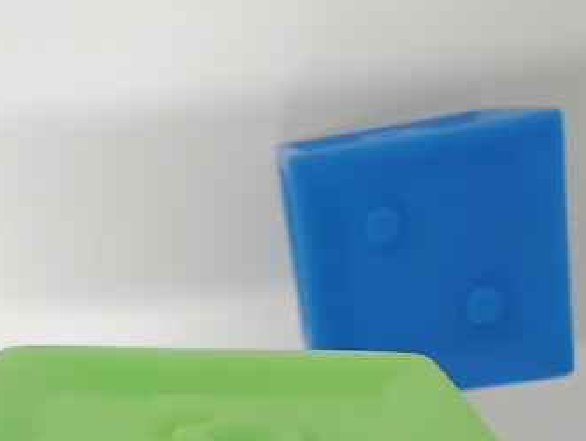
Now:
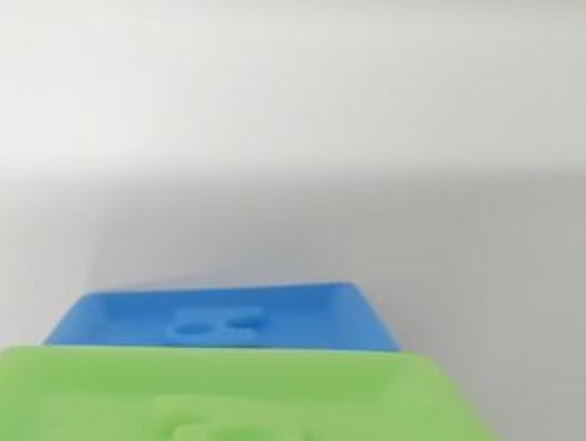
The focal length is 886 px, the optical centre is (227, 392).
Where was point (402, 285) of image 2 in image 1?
[527, 106]
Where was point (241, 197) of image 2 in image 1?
[397, 50]
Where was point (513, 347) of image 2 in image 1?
out of view
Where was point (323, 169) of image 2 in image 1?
[459, 20]
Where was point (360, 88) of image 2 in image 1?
out of view
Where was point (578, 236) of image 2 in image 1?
out of view
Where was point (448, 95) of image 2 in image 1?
out of view
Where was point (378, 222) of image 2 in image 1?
[504, 57]
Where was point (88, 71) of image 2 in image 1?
out of view
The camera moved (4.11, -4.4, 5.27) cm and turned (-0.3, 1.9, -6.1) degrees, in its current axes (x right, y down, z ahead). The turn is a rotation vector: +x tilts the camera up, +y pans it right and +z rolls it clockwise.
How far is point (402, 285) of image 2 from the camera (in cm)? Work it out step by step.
Same point in image 1: (527, 106)
Lens distortion: small
Corrected for the turn = (527, 106) rotated by (0.3, -1.9, 6.1) degrees = (524, 136)
Parallax in y = 136 - 285 = -149 px
Pixels from centre = 136 - 392 = -256 px
Depth = (focal length × move down - pixels from centre × move ahead) / parallax = (886 × (-4.4) - (-256) × 5.27) / (-149) = (-3898.4 - (-1349.12)) / (-149) = -2549.28 / (-149) = 17.1 cm
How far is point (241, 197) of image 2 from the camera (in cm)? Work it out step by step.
Same point in image 1: (397, 50)
Lens distortion: small
Corrected for the turn = (397, 50) rotated by (0.3, -1.9, 6.1) degrees = (402, 65)
Parallax in x = 402 - 241 = 161 px
Pixels from centre = 402 - 227 = 175 px
Depth = (focal length × move right - pixels from centre × move ahead) / parallax = (886 × 4.11 - 175 × 5.27) / 161 = (3641.46 - 922.25) / 161 = 2719.21 / 161 = 16.9 cm
